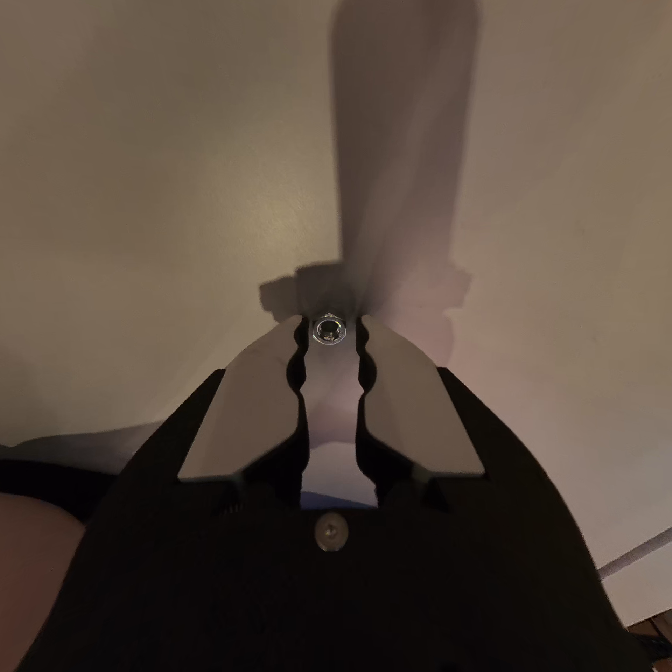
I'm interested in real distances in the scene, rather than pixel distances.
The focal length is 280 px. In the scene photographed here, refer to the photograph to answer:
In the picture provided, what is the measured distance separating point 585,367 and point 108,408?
11.21 inches

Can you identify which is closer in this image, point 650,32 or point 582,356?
point 650,32

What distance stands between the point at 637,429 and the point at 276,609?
261mm

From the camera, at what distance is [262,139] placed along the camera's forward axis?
0.348ft

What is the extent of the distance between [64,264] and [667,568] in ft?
1.909

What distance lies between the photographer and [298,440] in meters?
0.072

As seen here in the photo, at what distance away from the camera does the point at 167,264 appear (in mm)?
129

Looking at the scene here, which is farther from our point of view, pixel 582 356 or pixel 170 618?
pixel 582 356

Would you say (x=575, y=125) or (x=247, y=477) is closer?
(x=247, y=477)

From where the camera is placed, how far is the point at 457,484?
0.204 feet

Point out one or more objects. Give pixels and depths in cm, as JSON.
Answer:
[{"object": "table", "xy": [145, 182], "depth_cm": 11.2}, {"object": "nut", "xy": [329, 330], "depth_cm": 14.5}]

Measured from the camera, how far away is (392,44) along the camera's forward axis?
0.094m

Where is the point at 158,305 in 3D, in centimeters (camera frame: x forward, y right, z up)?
(13.9, -8.7, 1.5)

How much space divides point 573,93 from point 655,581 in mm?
504

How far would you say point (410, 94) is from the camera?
10.0 centimetres

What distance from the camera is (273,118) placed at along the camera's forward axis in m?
0.103

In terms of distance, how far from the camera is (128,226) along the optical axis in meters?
0.120

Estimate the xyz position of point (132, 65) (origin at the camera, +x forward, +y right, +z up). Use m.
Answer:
(0.095, -0.069, 0.091)
